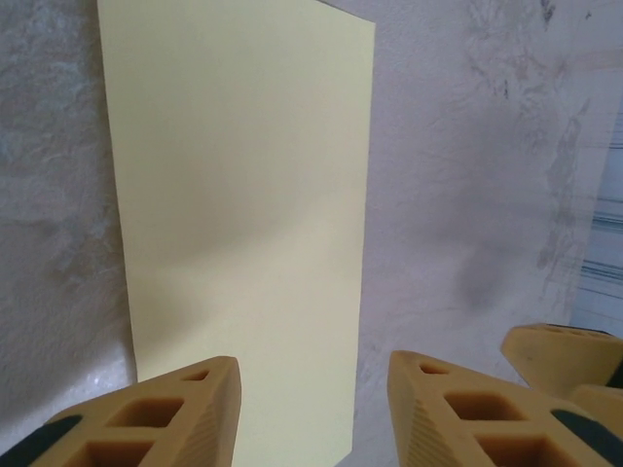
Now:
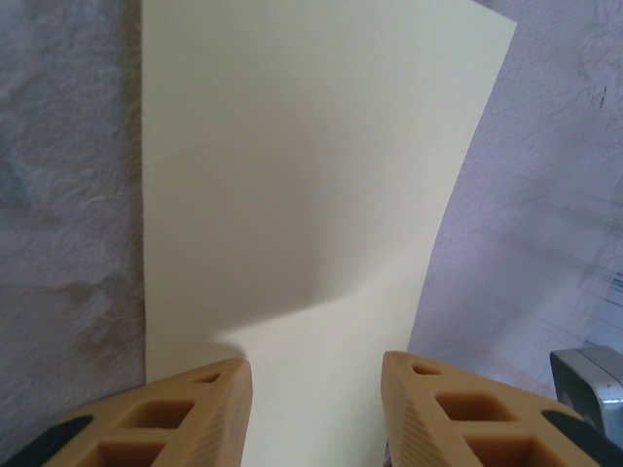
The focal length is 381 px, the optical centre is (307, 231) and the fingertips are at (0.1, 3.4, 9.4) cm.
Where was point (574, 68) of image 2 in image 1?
[466, 64]
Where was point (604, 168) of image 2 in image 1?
[529, 153]
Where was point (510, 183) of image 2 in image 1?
[428, 161]
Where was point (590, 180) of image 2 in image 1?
[518, 163]
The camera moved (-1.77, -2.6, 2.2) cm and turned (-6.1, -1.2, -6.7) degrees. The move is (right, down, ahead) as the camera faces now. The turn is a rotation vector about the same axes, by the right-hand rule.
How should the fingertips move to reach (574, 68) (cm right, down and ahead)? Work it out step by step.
In image 1: (466, 64)
Lens distortion: small
Corrected for the turn = (466, 64) rotated by (6.1, 1.2, 6.7) degrees = (506, 33)
Disparity in x = 506 - 574 = -68 px
Pixels from centre = 506 - 307 = 199 px
Depth = (focal length * move right - pixels from centre * move ahead) / disparity = (381 * (-1.77) - 199 * 2.2) / (-68) = (-674.37 - 437.8) / (-68) = -1112.17 / (-68) = 16.4 cm
Right of the camera ≈ 11.7 cm
Down from the camera ≈ -7.1 cm
From the fingertips = (right, down, depth) - fingertips = (11.7, -7.1, 16.4) - (0.1, 3.4, 9.4) = (11.6, -10.5, 7.0) cm
Between the fingers? no
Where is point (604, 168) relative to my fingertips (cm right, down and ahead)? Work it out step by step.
In image 1: (529, 153)
Lens distortion: small
Corrected for the turn = (529, 153) rotated by (6.1, 1.2, 6.7) degrees = (556, 137)
Disparity in x = 556 - 604 = -48 px
Pixels from centre = 556 - 307 = 249 px
Depth = (focal length * move right - pixels from centre * move ahead) / disparity = (381 * (-1.77) - 249 * 2.2) / (-48) = (-674.37 - 547.8) / (-48) = -1222.17 / (-48) = 25.5 cm
Right of the camera ≈ 20.2 cm
Down from the camera ≈ -4.2 cm
From the fingertips = (right, down, depth) - fingertips = (20.2, -4.2, 25.5) - (0.1, 3.4, 9.4) = (20.1, -7.6, 16.1) cm
Between the fingers? no
